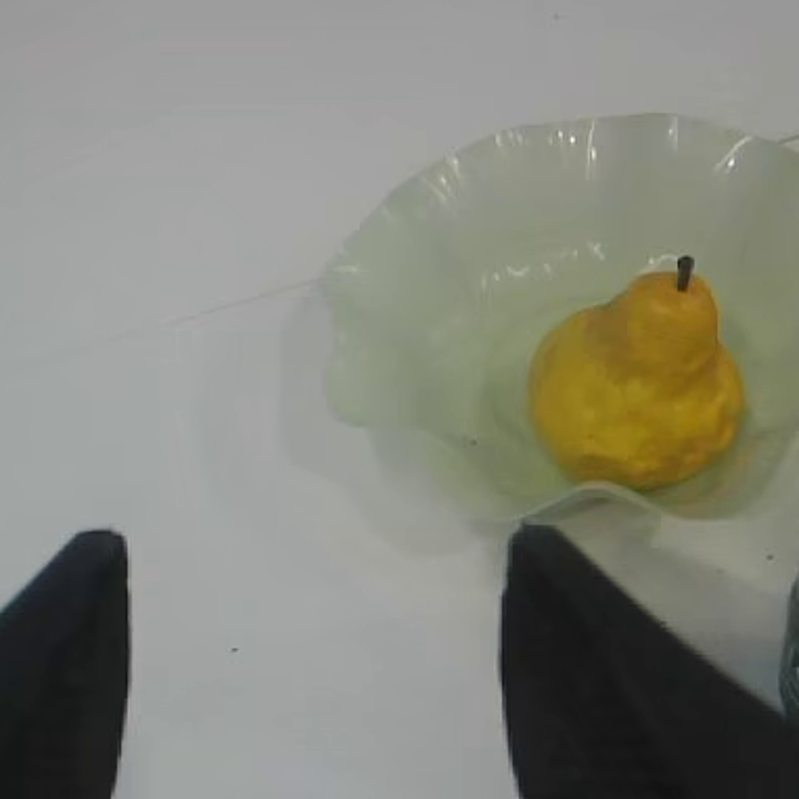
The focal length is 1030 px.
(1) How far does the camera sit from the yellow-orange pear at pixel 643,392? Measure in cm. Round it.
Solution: 35
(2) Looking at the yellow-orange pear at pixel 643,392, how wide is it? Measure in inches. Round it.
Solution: 3
